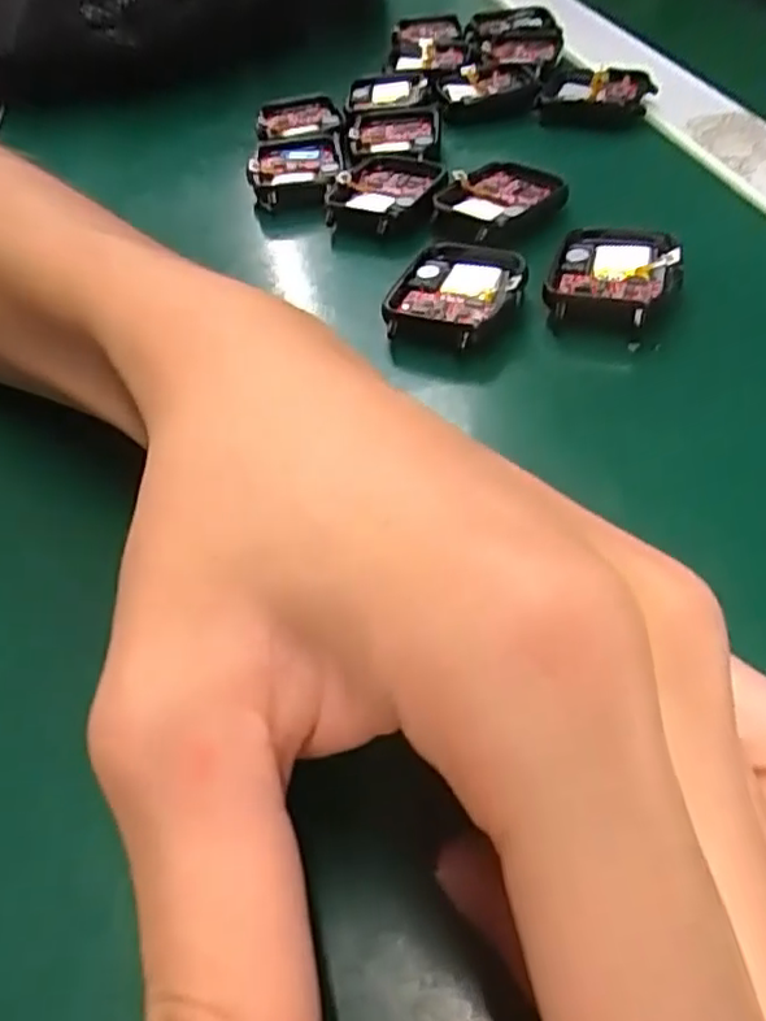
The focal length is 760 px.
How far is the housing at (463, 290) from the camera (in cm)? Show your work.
Opposite edges: (382, 303), (522, 303)
Physical span ≈ 4.3 cm
Span in the image = 522 - 382 = 140 px
Distance = focal length · physical span / span in the image = 760 · 4.3 / 140 = 23.3 cm
